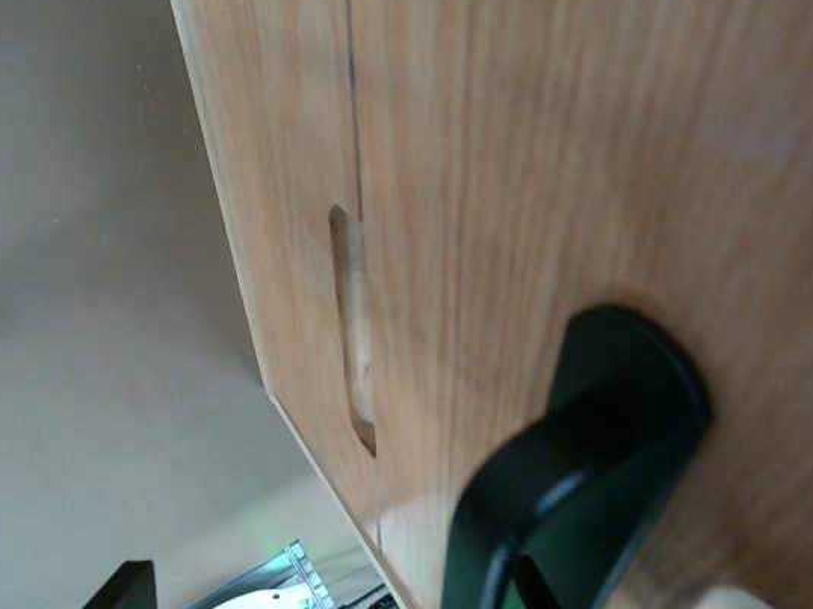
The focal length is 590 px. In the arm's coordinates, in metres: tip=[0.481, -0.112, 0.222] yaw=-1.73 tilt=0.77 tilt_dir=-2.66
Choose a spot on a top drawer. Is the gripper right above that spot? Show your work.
Top drawer: pixel (606, 162)
Going straight down, the gripper lands at: (126, 197)
Error right in the image: about 0.045 m
Error up in the image: about 0.110 m
Image right, in the arm's axes = (cos(yaw), sin(yaw)) = (cos(-1.73), sin(-1.73)) = (-0.159, -0.987)
Image up, in the arm's axes = (-sin(yaw), cos(yaw)) = (0.987, -0.159)
Move = error right * image right + error up * image up = 0.045 * (-0.159, -0.987) + 0.110 * (0.987, -0.159) = (0.101, -0.062) m
Goal = tip + move = (0.481, -0.112) + (0.101, -0.062) = (0.582, -0.174) m
Distance to move = sqrt(0.101^2 + (-0.062)^2) = 0.119 m
Lined up (within 0.02 m)? 0.119 >= 0.02, so no
